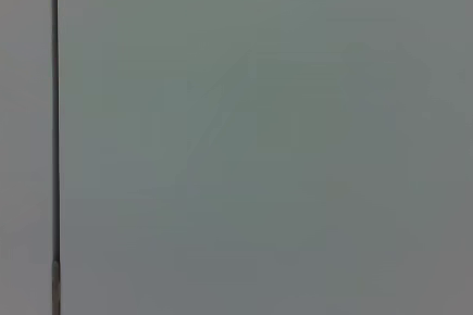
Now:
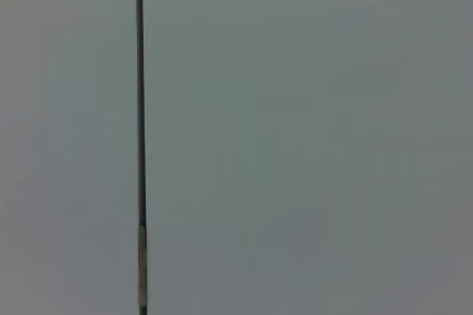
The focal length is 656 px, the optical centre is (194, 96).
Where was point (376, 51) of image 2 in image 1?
[268, 95]
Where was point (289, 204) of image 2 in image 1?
[192, 236]
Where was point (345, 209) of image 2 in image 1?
[242, 239]
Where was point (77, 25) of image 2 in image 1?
out of view
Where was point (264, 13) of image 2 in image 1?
[168, 61]
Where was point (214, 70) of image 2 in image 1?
[123, 112]
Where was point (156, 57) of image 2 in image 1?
[68, 101]
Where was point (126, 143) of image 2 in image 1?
[40, 182]
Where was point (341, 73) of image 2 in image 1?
[238, 115]
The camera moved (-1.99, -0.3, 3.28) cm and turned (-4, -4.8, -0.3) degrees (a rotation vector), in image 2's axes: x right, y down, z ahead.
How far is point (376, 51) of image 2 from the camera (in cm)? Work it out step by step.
In image 1: (268, 95)
Lens distortion: small
Corrected for the turn = (268, 95) rotated by (4, 4.8, 0.3) degrees = (325, 49)
Disparity in x = 325 - 376 = -51 px
Pixels from centre = 325 - 194 = 131 px
Depth = (focal length * move right - pixels from centre * move ahead) / disparity = (656 * (-1.99) - 131 * 3.28) / (-51) = (-1305.44 - 429.68) / (-51) = -1735.12 / (-51) = 34.0 cm
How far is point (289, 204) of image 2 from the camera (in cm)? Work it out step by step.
In image 1: (192, 236)
Lens distortion: small
Corrected for the turn = (192, 236) rotated by (4, 4.8, 0.3) degrees = (246, 189)
Disparity in x = 246 - 289 = -43 px
Pixels from centre = 246 - 194 = 52 px
Depth = (focal length * move right - pixels from centre * move ahead) / disparity = (656 * (-1.99) - 52 * 3.28) / (-43) = (-1305.44 - 170.56) / (-43) = -1476 / (-43) = 34.3 cm
